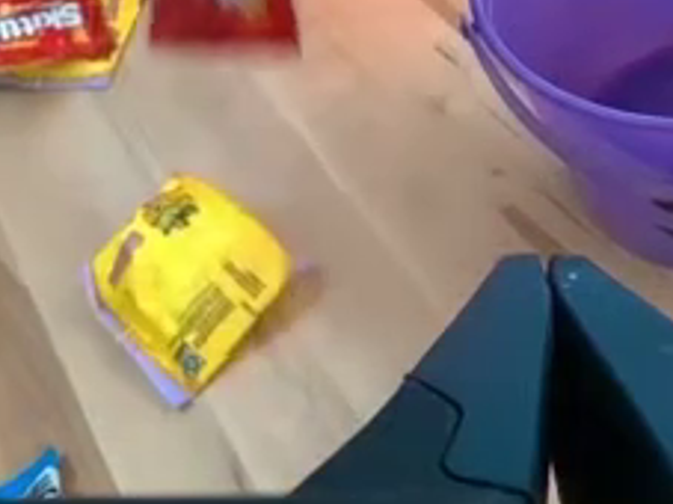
Tell me if the yellow candy packet at (x=191, y=268) is wider than 20 cm.
A. No
B. Yes
=> A.
Distance from the yellow candy packet at (x=191, y=268) to the red candy packet at (x=223, y=1)?
A. 15.8 cm
B. 8.1 cm
=> A.
Between the yellow candy packet at (x=191, y=268) and the red candy packet at (x=223, y=1), which is nearer the lens?
A. the red candy packet
B. the yellow candy packet
=> A.
